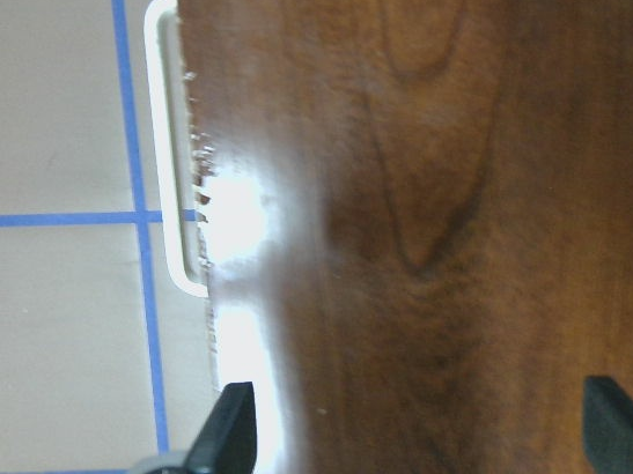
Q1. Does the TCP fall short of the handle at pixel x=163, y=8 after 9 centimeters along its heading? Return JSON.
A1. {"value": true}

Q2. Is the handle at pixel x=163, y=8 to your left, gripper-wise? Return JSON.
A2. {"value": true}

